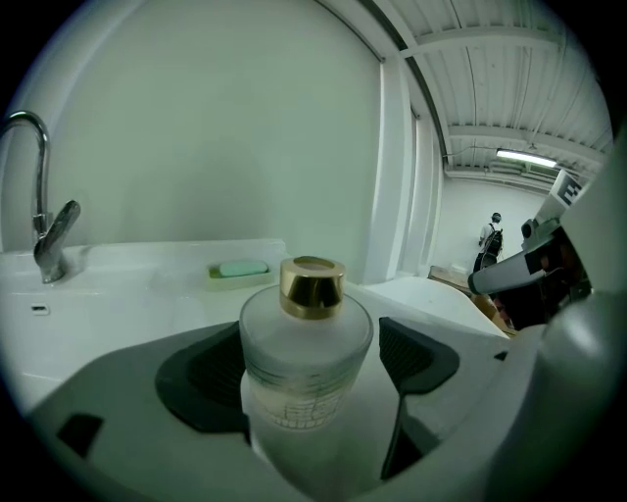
The camera's distance to the spot at pixel (367, 238) comes out to 1.05m.
A string stretched from the spot at pixel (249, 203) to the spot at pixel (365, 234) would measure 0.81m.
By my estimate, the spot at pixel (241, 160) is 0.40m from the camera.
From the camera, the spot at pixel (365, 234) is more distant than the spot at pixel (290, 192) by 0.47m.
The depth of the spot at pixel (249, 203) minus the depth of the spot at pixel (210, 247) comes out to 0.17m.
The image puts the spot at pixel (334, 150) at a depth of 0.65m.
